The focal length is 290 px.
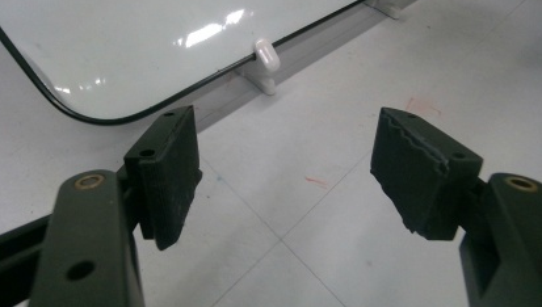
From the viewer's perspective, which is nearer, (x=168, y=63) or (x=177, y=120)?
(x=177, y=120)

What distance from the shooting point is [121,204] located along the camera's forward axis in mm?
68

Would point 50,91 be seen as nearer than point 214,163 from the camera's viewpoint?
Yes

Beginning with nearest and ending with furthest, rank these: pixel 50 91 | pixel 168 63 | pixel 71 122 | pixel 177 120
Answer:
1. pixel 177 120
2. pixel 50 91
3. pixel 168 63
4. pixel 71 122

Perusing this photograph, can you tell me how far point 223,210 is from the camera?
0.518 ft

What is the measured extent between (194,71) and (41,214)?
0.11m

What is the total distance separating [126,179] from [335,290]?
0.369 ft

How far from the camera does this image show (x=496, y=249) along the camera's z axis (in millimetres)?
63

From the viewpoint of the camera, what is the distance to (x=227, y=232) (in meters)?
0.15

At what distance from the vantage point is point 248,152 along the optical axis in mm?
180

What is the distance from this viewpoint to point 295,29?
0.20m

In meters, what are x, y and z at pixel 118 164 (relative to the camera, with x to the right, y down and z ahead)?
(-0.090, 0.007, 0.167)

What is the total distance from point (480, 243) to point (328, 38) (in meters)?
0.22

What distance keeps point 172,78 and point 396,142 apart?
0.400 ft

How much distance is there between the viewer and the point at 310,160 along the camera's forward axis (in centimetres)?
18.2

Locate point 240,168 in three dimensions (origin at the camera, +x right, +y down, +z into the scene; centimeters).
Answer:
(-1.8, 0.9, 17.4)

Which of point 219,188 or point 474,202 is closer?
point 474,202

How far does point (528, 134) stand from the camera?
21.4cm

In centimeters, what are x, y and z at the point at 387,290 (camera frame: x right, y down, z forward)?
(5.9, 6.9, 14.3)

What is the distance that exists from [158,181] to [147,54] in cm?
10.3

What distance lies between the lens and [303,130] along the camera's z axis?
194 millimetres

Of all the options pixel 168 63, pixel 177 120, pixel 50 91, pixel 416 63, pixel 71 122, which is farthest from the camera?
pixel 416 63
